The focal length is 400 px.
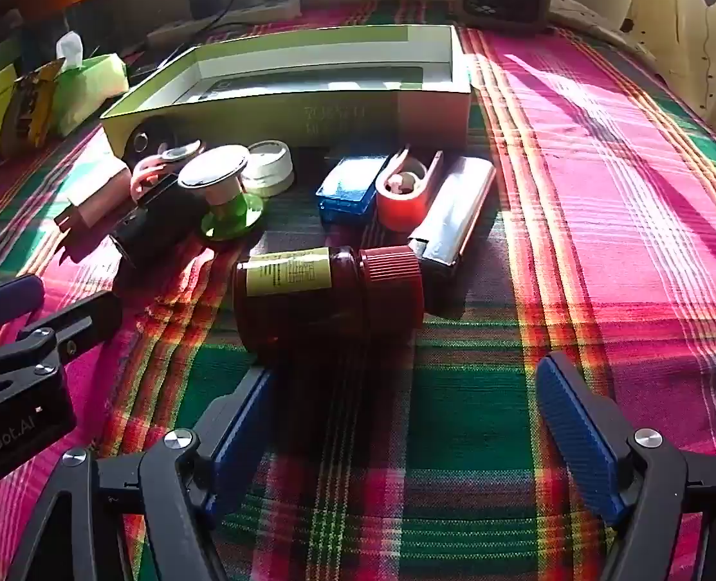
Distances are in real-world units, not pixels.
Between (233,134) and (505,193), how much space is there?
0.508ft

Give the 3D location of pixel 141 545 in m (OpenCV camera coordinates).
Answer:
(-0.071, 0.081, 0.092)

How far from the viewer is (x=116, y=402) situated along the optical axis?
0.123m

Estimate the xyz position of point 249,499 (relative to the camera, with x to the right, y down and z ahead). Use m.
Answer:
(-0.033, 0.061, 0.101)

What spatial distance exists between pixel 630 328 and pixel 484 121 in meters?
0.158

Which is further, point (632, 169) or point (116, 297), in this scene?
point (632, 169)

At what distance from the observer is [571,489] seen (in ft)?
0.298

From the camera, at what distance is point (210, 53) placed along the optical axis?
0.302m

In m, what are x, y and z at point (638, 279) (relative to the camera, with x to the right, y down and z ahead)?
(0.115, -0.002, 0.134)

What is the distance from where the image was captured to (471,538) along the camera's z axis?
0.088m

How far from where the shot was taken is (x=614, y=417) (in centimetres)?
7.3

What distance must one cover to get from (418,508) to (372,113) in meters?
0.179

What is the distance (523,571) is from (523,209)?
147mm

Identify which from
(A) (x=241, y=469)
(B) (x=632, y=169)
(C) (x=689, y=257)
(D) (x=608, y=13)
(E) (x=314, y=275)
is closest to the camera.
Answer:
(A) (x=241, y=469)

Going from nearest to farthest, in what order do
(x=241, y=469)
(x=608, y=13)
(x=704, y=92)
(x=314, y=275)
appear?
(x=241, y=469), (x=314, y=275), (x=704, y=92), (x=608, y=13)

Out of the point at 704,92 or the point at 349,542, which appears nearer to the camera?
the point at 349,542

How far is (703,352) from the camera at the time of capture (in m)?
0.106

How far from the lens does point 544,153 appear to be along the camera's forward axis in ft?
0.637

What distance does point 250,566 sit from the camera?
0.288 feet

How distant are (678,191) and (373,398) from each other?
20.3 cm

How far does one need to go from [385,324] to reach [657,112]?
0.304m

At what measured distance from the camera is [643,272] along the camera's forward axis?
13.6 centimetres

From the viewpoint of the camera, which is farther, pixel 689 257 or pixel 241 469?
pixel 689 257
